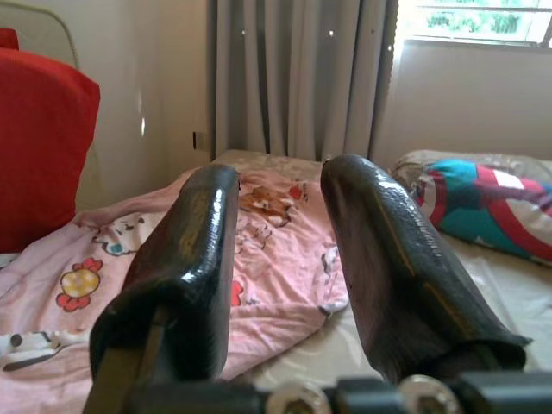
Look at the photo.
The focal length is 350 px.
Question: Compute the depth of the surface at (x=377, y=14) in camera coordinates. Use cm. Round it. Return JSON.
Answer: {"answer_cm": 119}

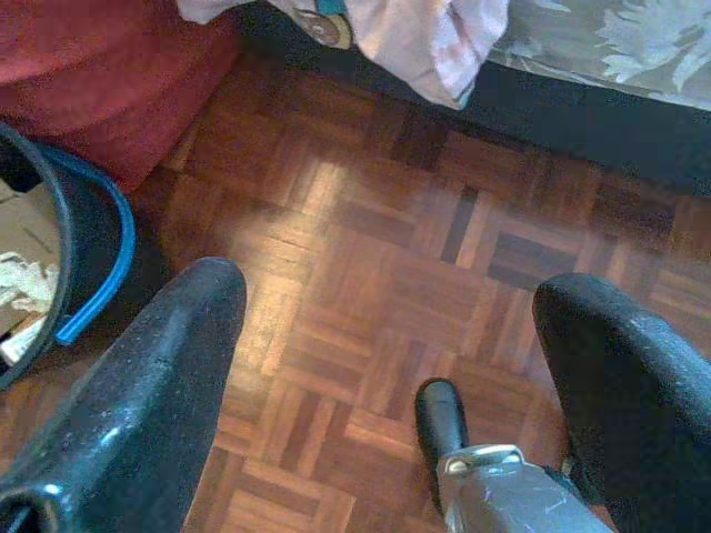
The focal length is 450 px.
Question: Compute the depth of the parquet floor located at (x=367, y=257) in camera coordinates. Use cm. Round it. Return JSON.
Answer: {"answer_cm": 69}

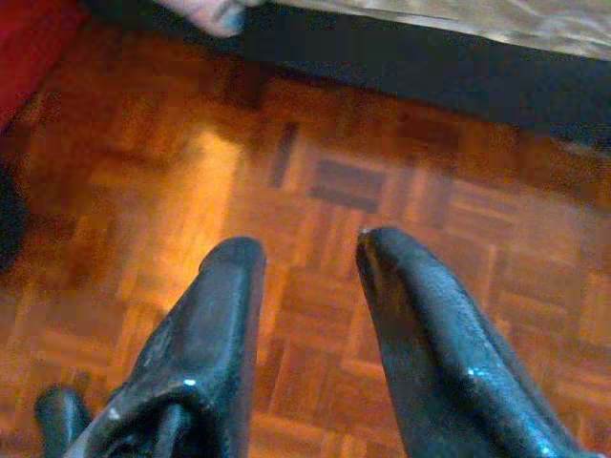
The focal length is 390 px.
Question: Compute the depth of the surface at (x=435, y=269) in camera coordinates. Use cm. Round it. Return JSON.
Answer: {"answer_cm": 7}

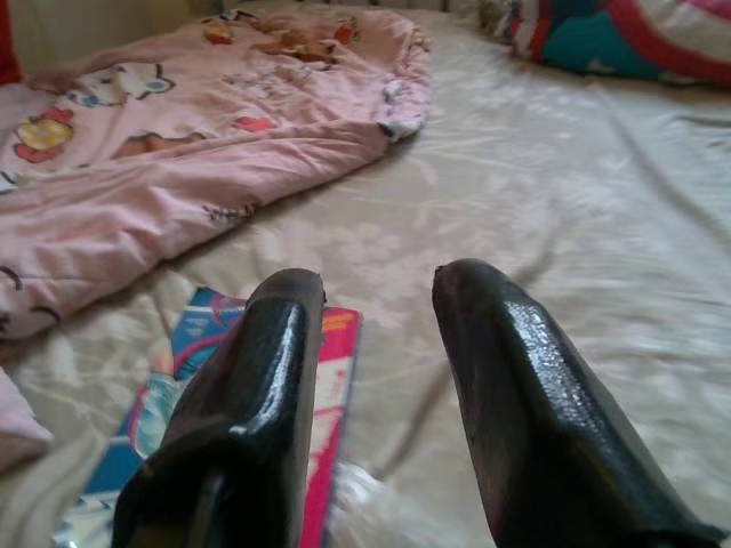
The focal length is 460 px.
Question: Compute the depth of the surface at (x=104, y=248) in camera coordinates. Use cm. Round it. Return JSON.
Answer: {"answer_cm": 40}

